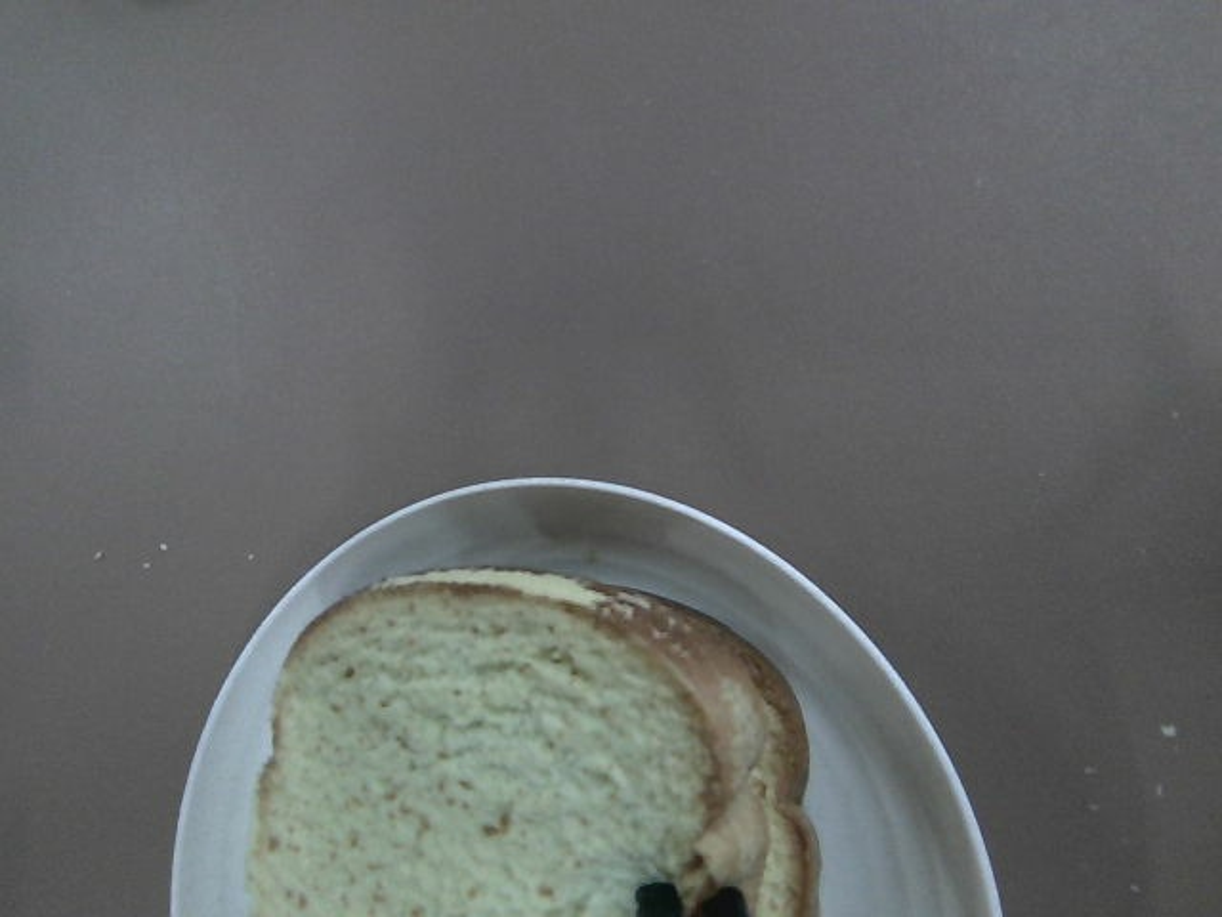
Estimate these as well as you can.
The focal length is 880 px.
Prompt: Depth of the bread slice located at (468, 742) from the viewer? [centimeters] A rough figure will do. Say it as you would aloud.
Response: sixteen centimetres

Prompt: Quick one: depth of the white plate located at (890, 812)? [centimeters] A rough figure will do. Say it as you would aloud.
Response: nineteen centimetres

